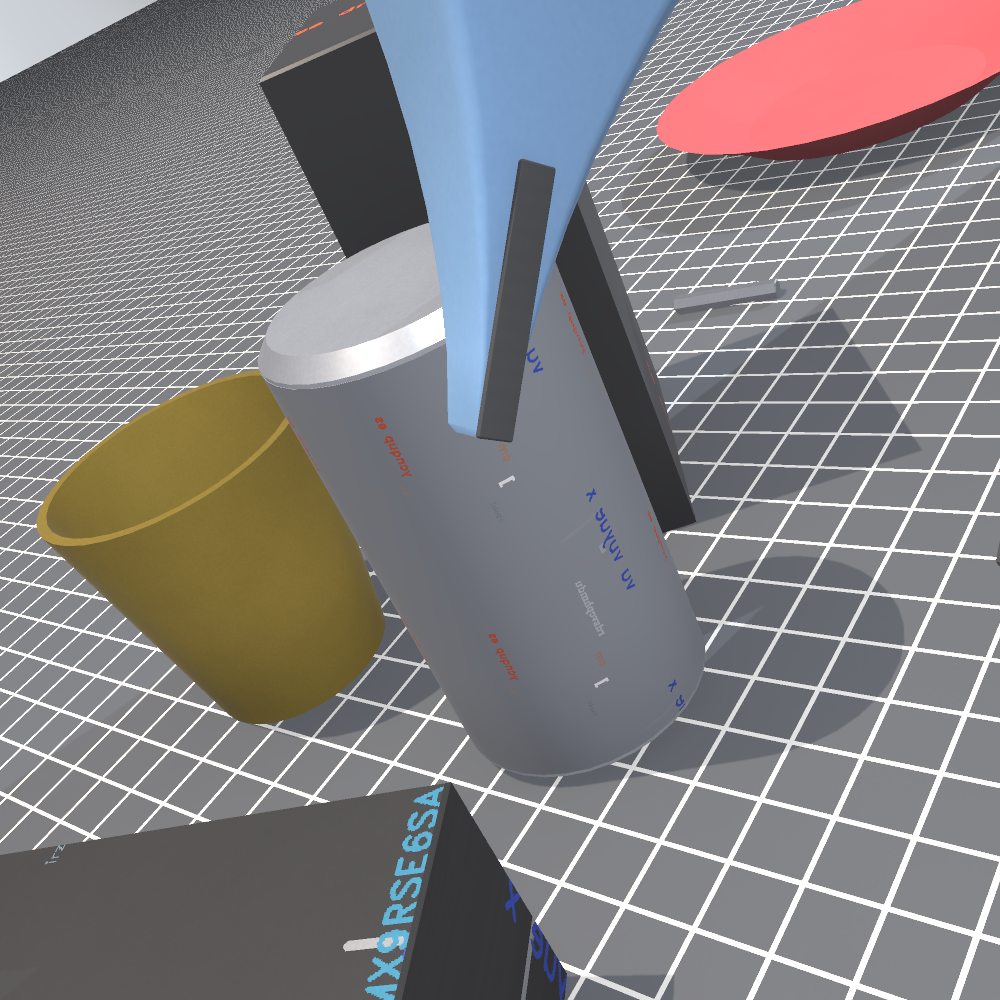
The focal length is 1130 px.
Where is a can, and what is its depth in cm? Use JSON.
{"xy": [491, 526], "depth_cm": 23.0}
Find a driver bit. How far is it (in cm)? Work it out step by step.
Position in the image: (727, 296)
Edge pixels: (673, 305), (779, 287)
Span in the image = √((779 - 673)² + (305 - 287)²) = 108 px
Physical span ≈ 4.3 cm
Distance from the camera = focal length · physical span / span in the image = 1130 · 4.3 / 108 = 45.0 cm
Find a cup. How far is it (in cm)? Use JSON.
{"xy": [226, 554], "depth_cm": 29.6}
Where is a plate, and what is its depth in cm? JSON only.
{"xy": [840, 81], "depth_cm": 59.1}
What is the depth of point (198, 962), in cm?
18.7
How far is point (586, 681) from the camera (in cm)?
25.3
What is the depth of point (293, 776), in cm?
31.4
